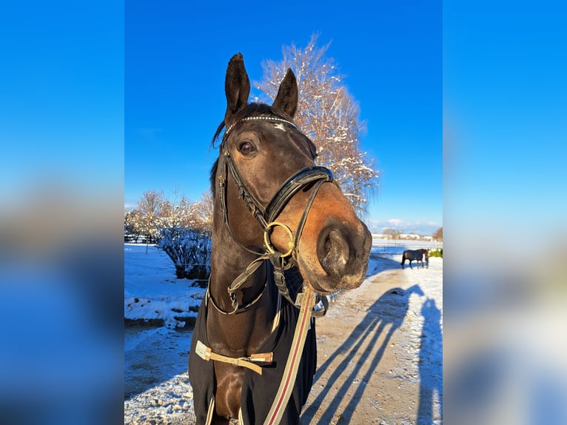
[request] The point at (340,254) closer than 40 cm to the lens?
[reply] No.
